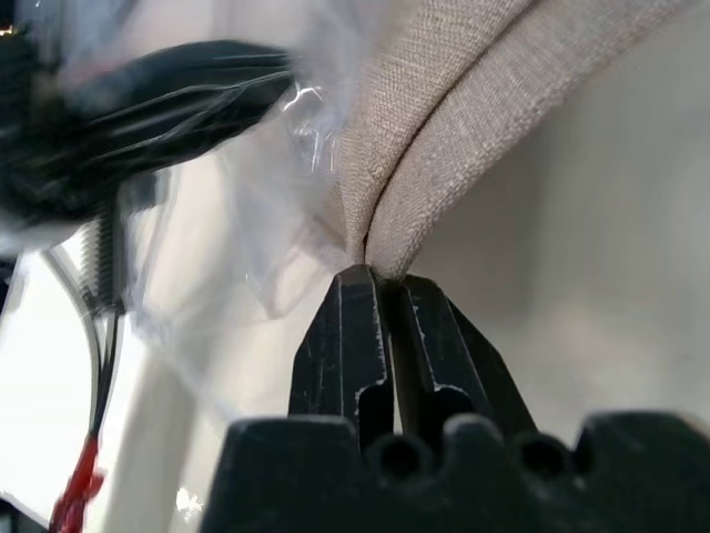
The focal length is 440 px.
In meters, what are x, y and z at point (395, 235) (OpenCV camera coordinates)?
(0.009, -0.006, 0.086)

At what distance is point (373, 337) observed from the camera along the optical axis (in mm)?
68

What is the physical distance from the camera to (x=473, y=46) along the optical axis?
0.07 m

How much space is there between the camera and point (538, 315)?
16.9 centimetres

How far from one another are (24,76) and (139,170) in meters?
0.04

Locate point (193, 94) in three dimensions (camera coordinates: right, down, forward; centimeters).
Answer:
(-4.6, -5.1, 12.8)

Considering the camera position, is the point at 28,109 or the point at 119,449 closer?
the point at 28,109

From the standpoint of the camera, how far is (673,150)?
162 mm

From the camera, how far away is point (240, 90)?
0.422ft

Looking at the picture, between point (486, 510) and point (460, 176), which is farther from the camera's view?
point (460, 176)

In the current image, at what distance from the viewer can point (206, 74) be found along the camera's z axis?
127mm

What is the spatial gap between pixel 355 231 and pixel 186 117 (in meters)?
0.07

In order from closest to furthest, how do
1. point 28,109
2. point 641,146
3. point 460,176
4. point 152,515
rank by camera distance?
point 460,176 < point 28,109 < point 641,146 < point 152,515

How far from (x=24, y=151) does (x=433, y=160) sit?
0.373 ft

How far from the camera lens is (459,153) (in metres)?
0.07

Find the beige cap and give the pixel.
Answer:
[466, 101]

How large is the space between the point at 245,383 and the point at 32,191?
168 millimetres

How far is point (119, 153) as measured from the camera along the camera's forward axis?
0.433 feet
